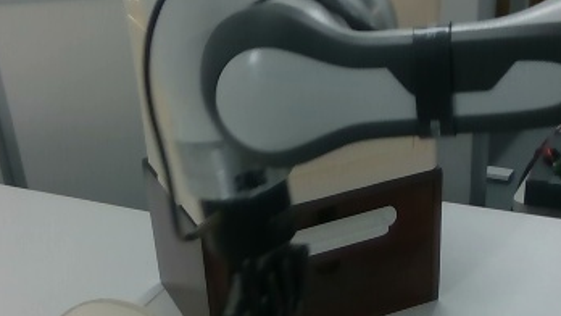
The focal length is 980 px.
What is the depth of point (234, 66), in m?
0.604
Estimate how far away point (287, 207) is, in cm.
78.6
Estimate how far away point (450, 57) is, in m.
0.576
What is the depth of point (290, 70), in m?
0.594
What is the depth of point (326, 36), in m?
0.596
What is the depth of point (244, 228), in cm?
77.5
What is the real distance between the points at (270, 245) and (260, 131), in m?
0.179
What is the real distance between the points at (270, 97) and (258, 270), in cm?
22.7
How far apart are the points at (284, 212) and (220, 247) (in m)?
0.060
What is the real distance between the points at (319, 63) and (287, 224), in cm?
21.4
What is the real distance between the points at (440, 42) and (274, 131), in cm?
11.3
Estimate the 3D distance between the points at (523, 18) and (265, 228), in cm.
27.2
